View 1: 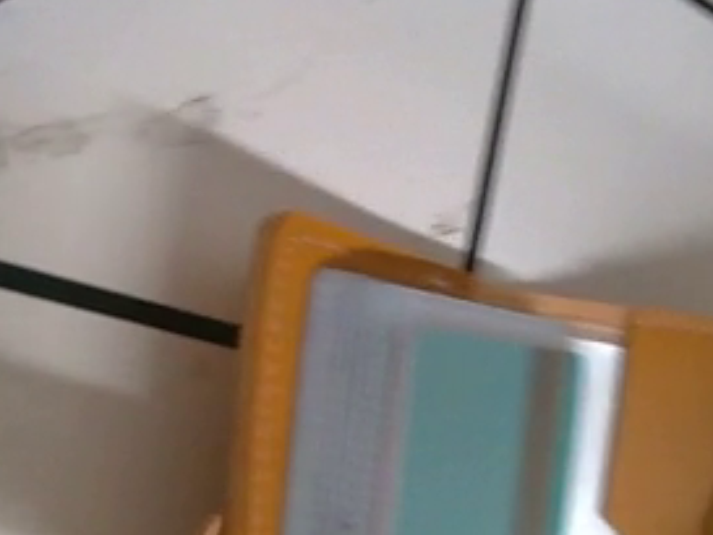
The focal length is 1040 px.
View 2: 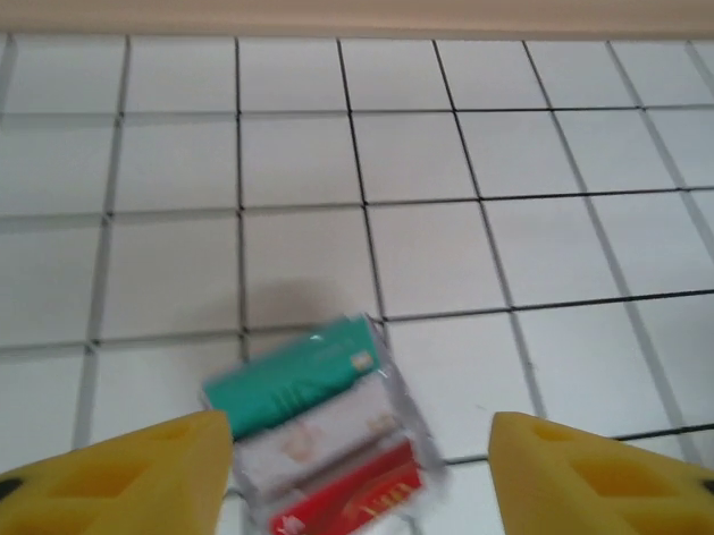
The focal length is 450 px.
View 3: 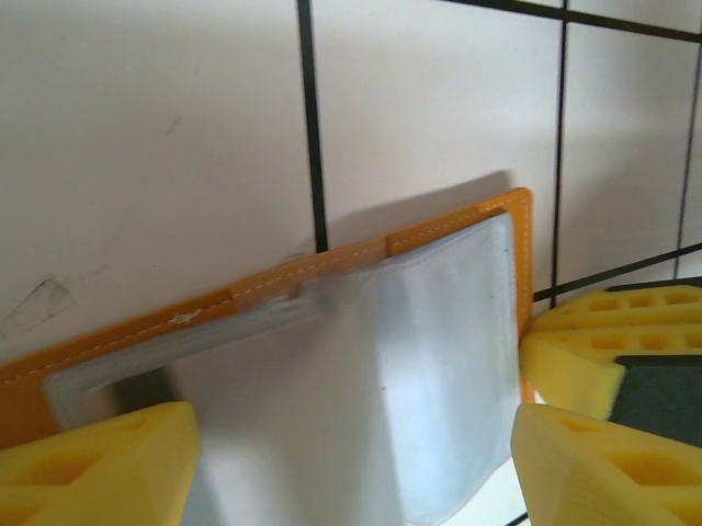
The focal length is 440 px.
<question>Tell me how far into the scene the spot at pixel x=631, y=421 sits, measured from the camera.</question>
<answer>~126 mm</answer>
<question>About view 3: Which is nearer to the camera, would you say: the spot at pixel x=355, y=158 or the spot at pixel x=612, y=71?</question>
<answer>the spot at pixel x=355, y=158</answer>
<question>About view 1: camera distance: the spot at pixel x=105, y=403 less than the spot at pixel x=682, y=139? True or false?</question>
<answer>true</answer>
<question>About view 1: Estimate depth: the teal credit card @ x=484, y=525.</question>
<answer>~167 mm</answer>
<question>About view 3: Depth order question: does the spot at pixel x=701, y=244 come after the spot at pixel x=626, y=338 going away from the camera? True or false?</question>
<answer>true</answer>
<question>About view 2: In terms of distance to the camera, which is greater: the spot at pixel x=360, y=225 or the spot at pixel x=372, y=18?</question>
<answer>the spot at pixel x=372, y=18</answer>
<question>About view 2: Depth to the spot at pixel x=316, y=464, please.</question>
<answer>~233 mm</answer>
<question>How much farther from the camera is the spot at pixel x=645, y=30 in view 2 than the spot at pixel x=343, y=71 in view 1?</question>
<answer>330 mm</answer>
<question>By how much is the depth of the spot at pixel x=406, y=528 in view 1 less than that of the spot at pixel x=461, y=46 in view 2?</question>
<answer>307 mm</answer>
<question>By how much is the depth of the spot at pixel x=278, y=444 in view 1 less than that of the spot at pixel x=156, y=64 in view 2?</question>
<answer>267 mm</answer>
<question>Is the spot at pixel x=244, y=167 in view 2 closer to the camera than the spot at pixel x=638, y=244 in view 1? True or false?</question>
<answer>false</answer>
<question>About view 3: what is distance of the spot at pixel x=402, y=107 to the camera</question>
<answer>~121 mm</answer>
